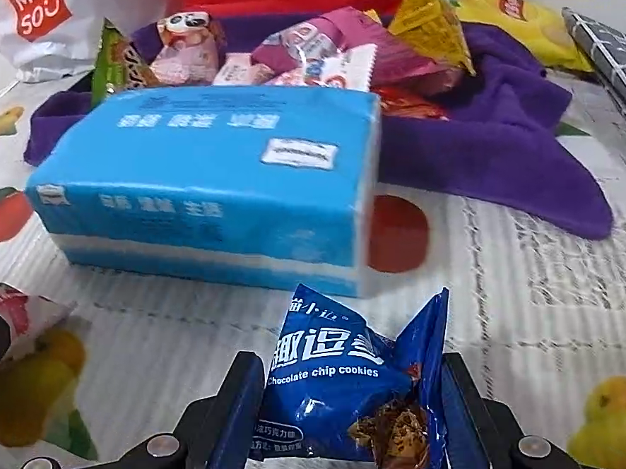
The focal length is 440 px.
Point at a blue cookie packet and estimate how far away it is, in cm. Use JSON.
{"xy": [349, 391], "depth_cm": 10.1}
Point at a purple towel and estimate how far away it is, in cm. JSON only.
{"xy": [499, 149], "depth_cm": 20.7}
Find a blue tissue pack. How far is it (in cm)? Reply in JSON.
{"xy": [216, 184], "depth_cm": 14.8}
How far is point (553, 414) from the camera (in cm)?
14.3
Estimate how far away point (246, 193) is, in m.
0.146
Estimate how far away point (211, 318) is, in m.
0.175
